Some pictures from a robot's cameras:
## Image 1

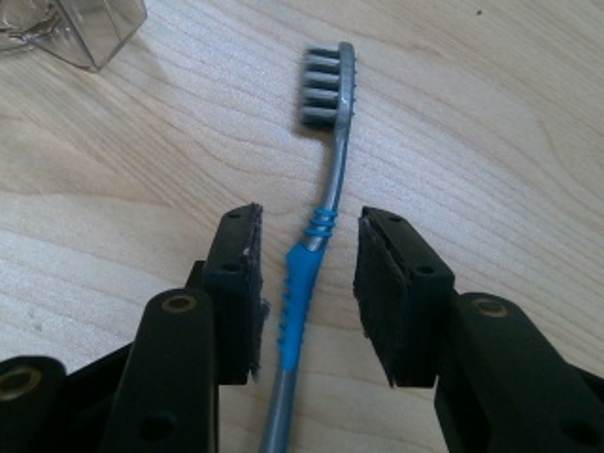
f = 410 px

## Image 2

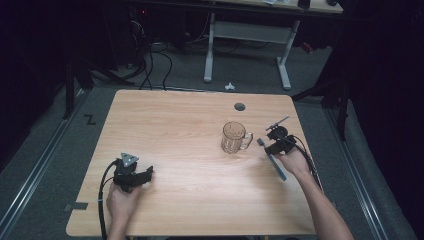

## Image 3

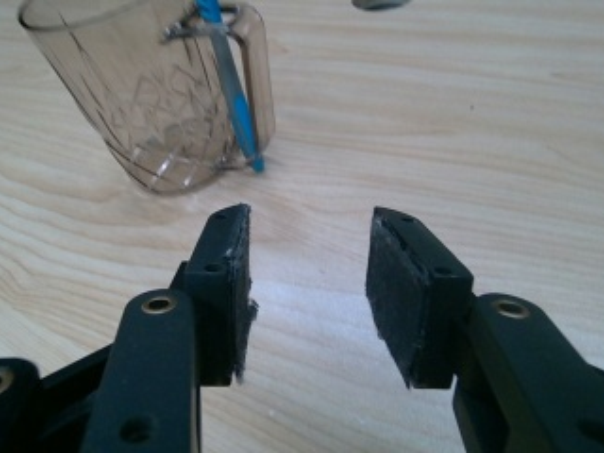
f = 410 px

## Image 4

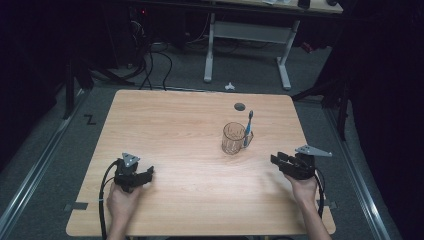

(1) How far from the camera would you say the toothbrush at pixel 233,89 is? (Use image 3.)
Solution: 7.3 in.
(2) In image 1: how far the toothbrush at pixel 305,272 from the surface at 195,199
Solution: 1.7 in.
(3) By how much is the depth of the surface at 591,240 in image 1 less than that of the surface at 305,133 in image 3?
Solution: 3.5 in.
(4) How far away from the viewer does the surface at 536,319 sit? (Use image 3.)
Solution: 2.7 in.
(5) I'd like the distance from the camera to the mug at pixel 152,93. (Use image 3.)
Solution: 7.2 in.
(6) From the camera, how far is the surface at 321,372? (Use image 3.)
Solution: 6.2 in.
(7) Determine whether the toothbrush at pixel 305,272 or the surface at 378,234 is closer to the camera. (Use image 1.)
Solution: The surface at 378,234.
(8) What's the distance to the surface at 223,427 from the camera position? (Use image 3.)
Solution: 5.9 in.
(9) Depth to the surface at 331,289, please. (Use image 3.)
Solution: 7.0 in.
